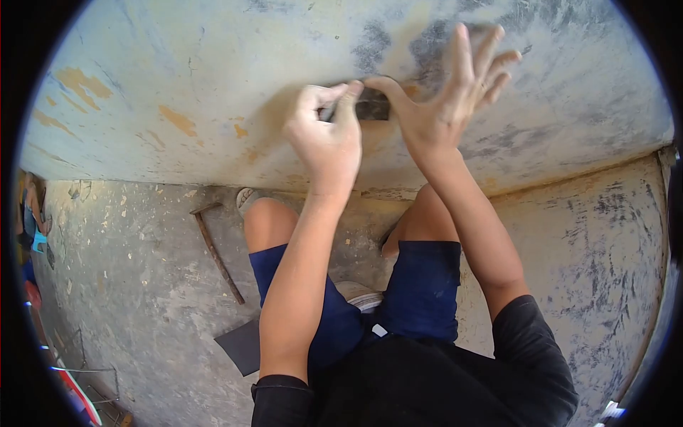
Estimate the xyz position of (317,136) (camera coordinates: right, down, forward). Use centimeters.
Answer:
(-3.2, -7.8, 20.8)

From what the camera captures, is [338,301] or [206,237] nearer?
[338,301]

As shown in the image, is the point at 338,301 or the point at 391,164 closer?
the point at 338,301

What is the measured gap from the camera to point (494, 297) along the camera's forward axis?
0.922 feet

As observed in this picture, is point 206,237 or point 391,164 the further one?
point 206,237

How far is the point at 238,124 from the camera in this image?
0.33m

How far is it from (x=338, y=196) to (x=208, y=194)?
0.77 meters

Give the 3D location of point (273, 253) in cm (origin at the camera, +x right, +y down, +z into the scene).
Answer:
(-11.3, 5.8, 30.6)

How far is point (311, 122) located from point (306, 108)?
0.053 feet

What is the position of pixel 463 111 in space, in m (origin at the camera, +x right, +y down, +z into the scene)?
(0.112, -0.101, 0.179)

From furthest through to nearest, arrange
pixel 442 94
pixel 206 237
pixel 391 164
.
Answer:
pixel 206 237 → pixel 391 164 → pixel 442 94

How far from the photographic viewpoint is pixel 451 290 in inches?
15.96

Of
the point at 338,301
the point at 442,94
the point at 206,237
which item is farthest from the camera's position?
the point at 206,237

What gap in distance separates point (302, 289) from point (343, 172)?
150 millimetres

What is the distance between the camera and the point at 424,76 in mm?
207

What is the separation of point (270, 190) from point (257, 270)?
560mm

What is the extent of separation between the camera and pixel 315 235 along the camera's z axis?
0.25m

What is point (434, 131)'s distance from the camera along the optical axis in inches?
7.85

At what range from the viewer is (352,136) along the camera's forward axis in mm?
224

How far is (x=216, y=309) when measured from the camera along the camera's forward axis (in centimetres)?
72.0

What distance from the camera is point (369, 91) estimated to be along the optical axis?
0.25m

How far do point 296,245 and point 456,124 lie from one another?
22.5cm

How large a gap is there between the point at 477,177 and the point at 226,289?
37.75 inches
